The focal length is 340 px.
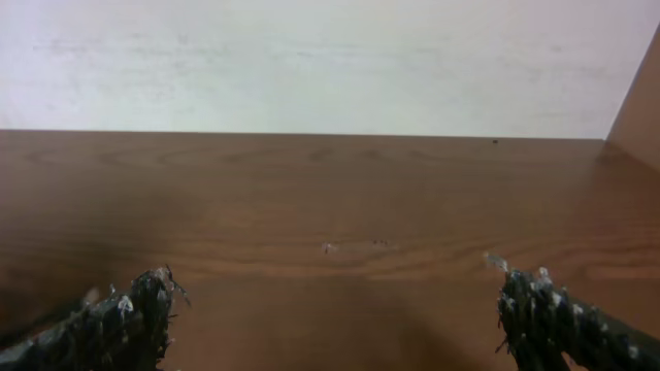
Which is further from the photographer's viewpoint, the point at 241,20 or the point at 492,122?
the point at 492,122

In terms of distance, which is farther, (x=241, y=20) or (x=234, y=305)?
(x=241, y=20)

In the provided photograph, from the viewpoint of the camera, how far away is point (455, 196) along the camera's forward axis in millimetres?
452

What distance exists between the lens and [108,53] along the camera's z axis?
1.751 ft

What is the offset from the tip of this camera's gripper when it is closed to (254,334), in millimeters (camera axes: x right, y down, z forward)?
(-58, 86, 174)

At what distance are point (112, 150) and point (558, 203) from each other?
66.6cm

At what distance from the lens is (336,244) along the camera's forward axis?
36.3cm

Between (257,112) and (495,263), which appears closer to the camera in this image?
(495,263)

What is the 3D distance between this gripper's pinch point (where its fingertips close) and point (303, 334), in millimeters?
196

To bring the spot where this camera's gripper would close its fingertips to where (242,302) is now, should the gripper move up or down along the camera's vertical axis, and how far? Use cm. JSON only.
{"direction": "down", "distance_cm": 7.0}

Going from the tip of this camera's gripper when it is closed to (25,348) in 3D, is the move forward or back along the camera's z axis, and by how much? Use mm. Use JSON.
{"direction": "back", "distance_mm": 35}

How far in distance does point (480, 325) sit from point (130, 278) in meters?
0.32

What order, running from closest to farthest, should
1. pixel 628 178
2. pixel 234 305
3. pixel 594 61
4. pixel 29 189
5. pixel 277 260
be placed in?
1. pixel 234 305
2. pixel 277 260
3. pixel 29 189
4. pixel 628 178
5. pixel 594 61

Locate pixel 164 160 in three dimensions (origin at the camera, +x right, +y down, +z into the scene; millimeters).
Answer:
(-250, -37, 512)

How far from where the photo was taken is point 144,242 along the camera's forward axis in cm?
35.6

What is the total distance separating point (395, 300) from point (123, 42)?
1.821 ft

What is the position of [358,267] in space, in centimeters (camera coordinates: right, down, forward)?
(3.1, 8.4, 33.5)

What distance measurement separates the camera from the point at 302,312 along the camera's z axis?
0.29 m

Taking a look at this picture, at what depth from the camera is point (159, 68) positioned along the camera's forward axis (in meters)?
0.55

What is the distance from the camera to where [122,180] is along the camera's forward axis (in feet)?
1.51

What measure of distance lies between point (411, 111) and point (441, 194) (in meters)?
0.20

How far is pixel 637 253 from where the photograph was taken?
367mm

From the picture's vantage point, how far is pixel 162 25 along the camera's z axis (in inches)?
20.32

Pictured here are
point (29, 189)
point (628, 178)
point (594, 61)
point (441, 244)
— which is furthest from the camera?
point (594, 61)

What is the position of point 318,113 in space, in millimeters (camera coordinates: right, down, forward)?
(-16, -125, 596)

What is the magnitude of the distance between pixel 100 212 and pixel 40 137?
0.30m

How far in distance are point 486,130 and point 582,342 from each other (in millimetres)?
626
